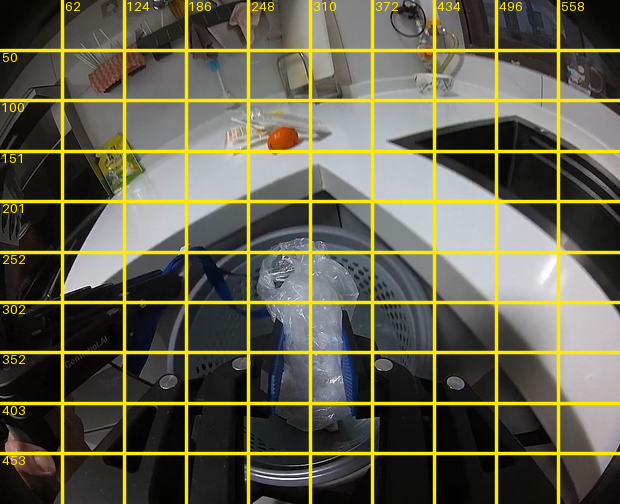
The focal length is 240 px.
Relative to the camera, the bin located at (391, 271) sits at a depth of 22.0 cm.
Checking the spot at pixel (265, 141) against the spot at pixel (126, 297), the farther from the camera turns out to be the spot at pixel (265, 141).
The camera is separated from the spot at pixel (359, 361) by 8.3 cm.
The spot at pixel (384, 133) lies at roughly 28.4 cm from the camera.
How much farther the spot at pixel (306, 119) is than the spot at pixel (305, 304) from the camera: 21.1 cm.
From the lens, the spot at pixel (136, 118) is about 49.1 cm away.
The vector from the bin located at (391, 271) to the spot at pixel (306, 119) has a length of 26.8 cm.
